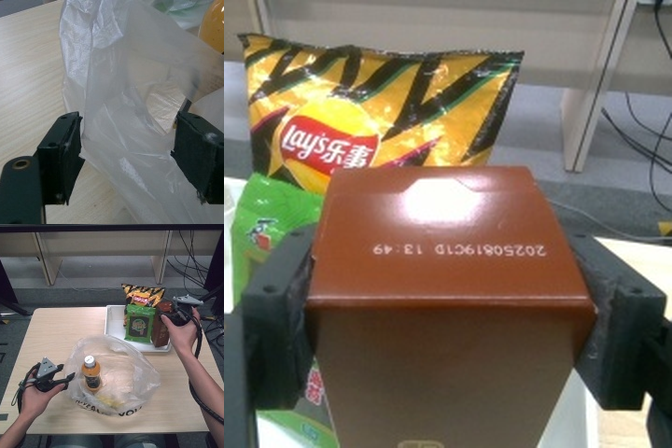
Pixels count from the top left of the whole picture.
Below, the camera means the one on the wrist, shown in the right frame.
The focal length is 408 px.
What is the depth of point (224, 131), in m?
1.86
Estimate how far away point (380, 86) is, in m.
0.20
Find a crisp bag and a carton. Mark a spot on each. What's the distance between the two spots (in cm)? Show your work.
Crisp bag: pixel (376, 103), depth: about 20.5 cm
Carton: pixel (447, 316), depth: about 7.5 cm
Offset across the image: about 8.0 cm
Depth offset = 20.5 - 7.5 = 13.0 cm
Straight-line distance = sqrt(offset across the image^2 + depth offset^2) = sqrt(8.0^2 + 13.0^2) = 15.3 cm
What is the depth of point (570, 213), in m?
1.36
